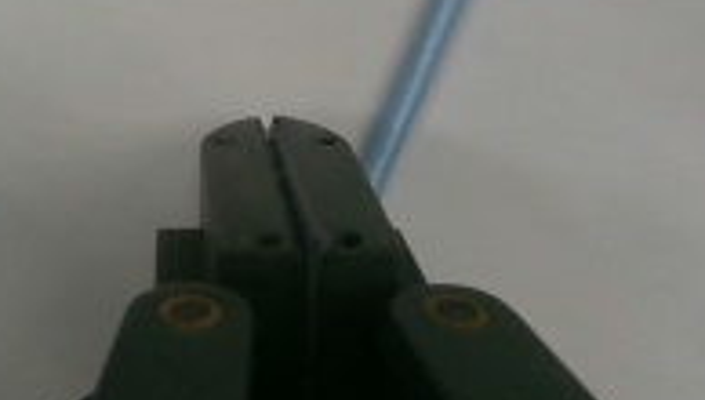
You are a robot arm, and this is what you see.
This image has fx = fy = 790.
depth to the point at [52, 252] = 4 in
the point at [238, 147] observed depth = 4 in
the point at [147, 365]–the point at [568, 234] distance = 3 in
depth excess of the point at [183, 143] over the point at [147, 365] = 2 in
